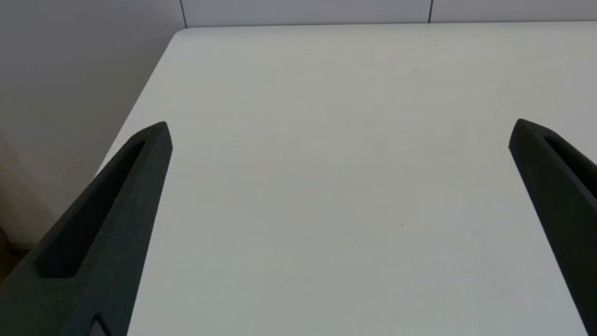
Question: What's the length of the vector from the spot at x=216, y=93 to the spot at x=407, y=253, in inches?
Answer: 13.1 in

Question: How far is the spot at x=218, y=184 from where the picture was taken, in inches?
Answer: 18.3 in

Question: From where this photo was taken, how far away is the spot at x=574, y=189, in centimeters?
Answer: 9.3 cm

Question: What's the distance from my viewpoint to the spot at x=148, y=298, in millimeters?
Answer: 371 mm

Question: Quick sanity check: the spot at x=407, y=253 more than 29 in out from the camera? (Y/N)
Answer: N

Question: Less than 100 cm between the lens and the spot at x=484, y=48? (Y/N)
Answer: Y

